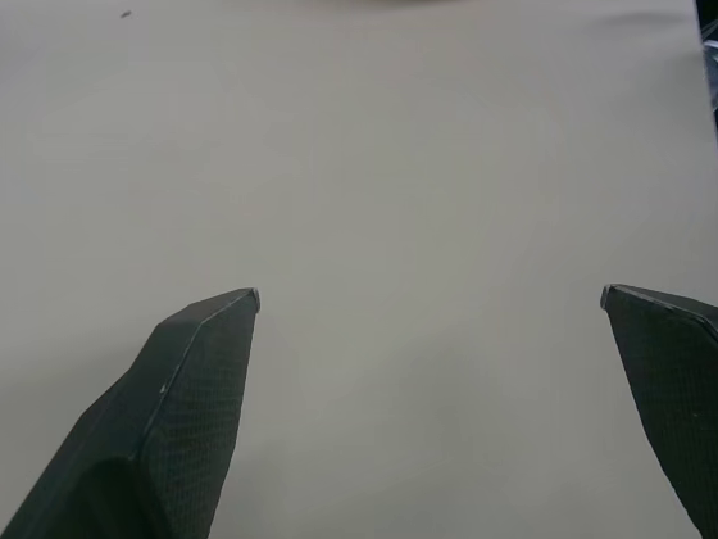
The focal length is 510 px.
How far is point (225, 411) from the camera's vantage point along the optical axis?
8.0 cm

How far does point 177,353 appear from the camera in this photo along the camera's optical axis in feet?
0.23

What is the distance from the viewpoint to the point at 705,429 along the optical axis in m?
0.07

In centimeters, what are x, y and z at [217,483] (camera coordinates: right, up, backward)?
(-2.1, -3.2, -7.6)

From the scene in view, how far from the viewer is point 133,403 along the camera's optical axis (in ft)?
0.20

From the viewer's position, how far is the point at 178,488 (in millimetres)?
64

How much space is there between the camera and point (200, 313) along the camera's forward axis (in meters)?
0.08

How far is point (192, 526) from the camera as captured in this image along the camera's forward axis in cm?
6.8

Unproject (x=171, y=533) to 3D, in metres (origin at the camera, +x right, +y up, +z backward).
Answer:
(-0.023, -0.032, -0.062)

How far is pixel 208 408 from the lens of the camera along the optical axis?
7.4cm

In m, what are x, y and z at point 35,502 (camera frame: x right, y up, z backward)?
(-0.034, -0.025, -0.054)

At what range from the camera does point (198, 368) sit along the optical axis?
0.07 m

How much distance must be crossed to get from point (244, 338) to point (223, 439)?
0.02 metres
